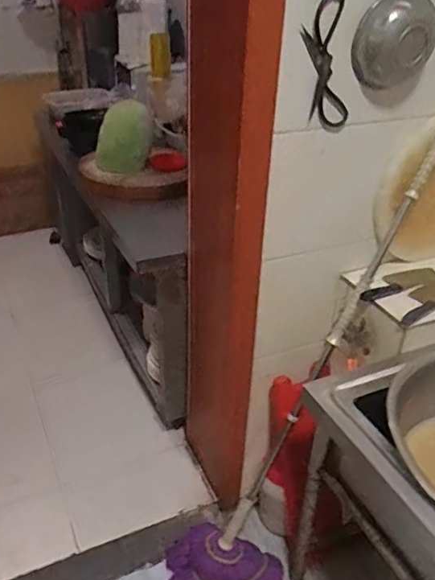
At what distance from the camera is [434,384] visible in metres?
1.160

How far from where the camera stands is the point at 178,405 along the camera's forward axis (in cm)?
193.9

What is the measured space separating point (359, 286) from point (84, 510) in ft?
4.369

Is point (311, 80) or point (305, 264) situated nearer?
point (311, 80)

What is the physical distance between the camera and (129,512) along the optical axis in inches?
76.85

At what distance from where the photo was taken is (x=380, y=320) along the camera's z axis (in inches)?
51.38

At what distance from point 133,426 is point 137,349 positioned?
419 millimetres

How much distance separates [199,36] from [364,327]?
827 millimetres

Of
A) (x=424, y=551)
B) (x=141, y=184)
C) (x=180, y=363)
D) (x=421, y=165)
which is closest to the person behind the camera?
(x=424, y=551)

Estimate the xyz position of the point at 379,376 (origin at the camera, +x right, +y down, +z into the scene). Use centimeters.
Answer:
(36.4, 19.4, 120.2)

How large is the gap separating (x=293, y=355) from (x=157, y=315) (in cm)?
72.5

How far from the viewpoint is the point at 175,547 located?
1.586 metres

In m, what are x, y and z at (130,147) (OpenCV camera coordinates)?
(-0.374, -0.608, 2.325)

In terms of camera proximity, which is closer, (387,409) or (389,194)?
(387,409)

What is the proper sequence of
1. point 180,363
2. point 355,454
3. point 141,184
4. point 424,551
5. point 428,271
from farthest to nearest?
point 141,184
point 180,363
point 428,271
point 355,454
point 424,551

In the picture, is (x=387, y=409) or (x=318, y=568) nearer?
(x=387, y=409)

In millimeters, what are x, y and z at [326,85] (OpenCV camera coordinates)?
(228, -429, 1169)

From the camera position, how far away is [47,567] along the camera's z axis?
1.508m

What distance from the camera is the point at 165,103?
250.1 cm

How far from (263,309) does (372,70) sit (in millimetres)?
612

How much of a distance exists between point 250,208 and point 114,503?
1289 mm

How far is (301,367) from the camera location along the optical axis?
1.565 m

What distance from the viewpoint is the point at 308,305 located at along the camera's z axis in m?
1.480
